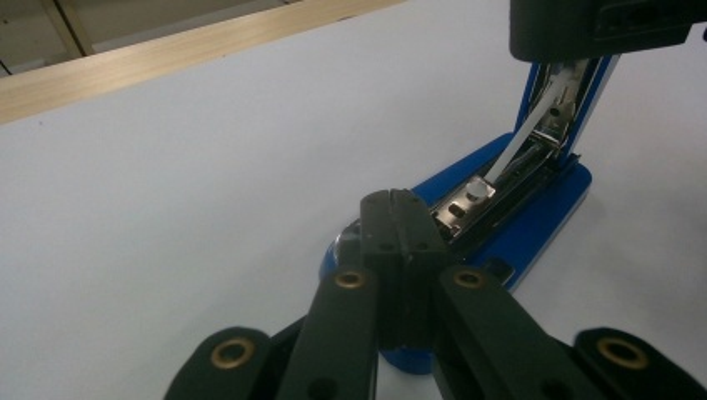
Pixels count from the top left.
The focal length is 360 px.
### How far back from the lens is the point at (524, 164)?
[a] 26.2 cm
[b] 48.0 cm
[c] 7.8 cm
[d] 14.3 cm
d

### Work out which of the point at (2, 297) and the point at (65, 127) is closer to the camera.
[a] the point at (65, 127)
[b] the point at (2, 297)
b

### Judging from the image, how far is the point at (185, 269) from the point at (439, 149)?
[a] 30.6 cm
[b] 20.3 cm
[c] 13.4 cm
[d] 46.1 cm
c

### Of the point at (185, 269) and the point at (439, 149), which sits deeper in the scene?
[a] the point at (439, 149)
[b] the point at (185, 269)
a

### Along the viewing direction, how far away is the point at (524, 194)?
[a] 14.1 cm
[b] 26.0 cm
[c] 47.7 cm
a

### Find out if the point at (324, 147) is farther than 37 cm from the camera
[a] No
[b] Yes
a

